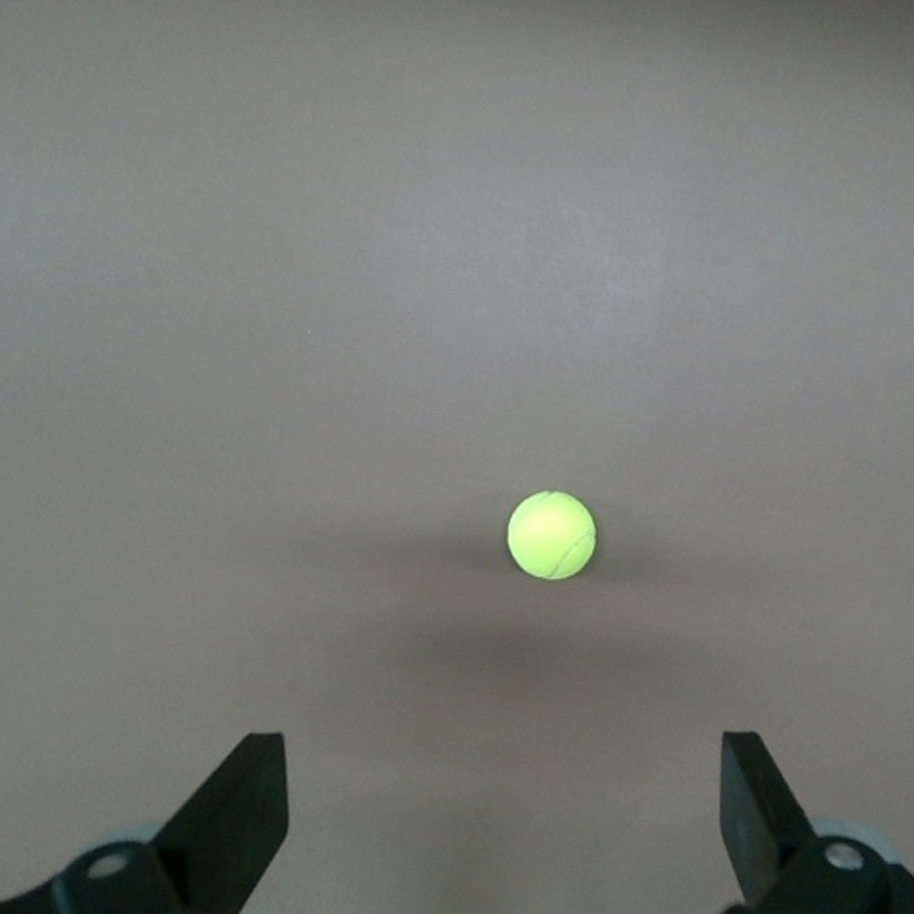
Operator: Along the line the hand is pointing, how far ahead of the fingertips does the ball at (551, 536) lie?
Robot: ~0.371 metres
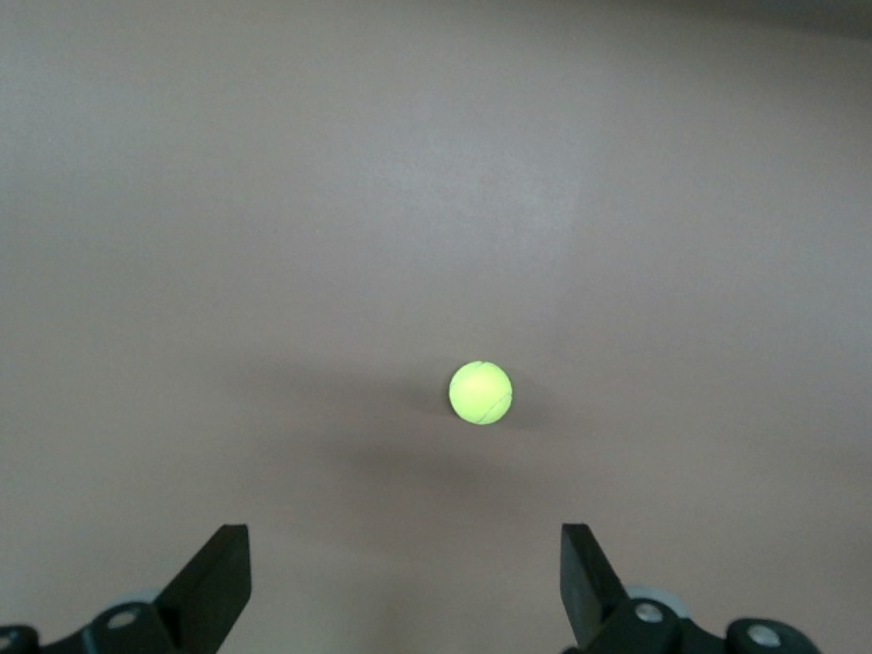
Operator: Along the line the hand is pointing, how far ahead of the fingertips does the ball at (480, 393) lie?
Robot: ~0.370 metres
